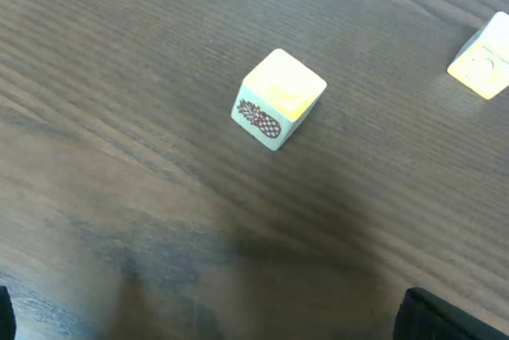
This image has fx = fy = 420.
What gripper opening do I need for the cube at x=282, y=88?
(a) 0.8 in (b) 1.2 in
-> b
